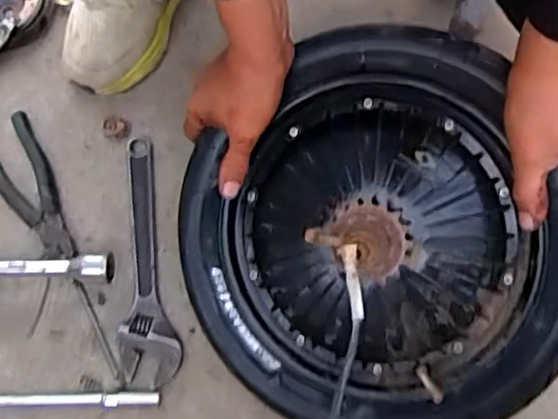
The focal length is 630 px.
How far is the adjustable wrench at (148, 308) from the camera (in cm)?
62.3
